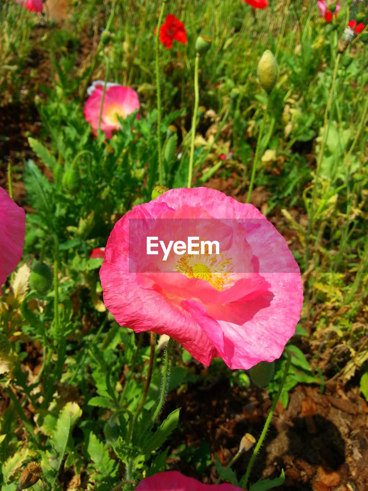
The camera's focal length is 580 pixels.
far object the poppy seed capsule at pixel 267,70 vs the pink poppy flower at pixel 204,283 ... poppy seed capsule
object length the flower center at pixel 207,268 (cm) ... 2.2
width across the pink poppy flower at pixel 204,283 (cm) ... 7.3
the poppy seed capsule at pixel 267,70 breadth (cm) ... 1.1
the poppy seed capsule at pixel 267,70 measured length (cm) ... 2.3
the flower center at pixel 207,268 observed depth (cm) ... 22.6
